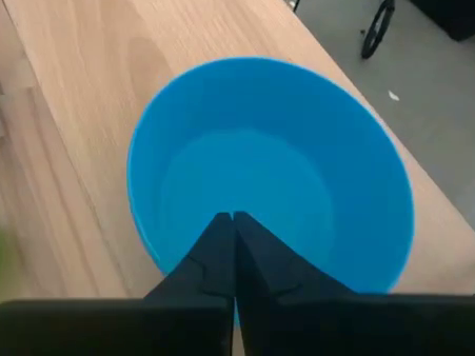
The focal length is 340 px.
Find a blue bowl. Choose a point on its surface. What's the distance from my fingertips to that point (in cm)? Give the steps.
Where the fingertips would meet: at (232, 226), depth ≈ 10.9 cm
Blue bowl: at (259, 143), depth ≈ 18.9 cm
Forward = object depth − fingertip depth = 18.9 − 10.9 = 8.0 cm
Right of the fingertips ≈ 2.3 cm
Down from the fingertips ≈ -3.2 cm
Distance = √(forward² + right² + down²) = √(8.0² + 2.3² + (-3.2)²) = 8.9 cm
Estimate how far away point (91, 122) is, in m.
0.19
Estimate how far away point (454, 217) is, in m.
0.20
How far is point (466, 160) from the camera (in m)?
1.52
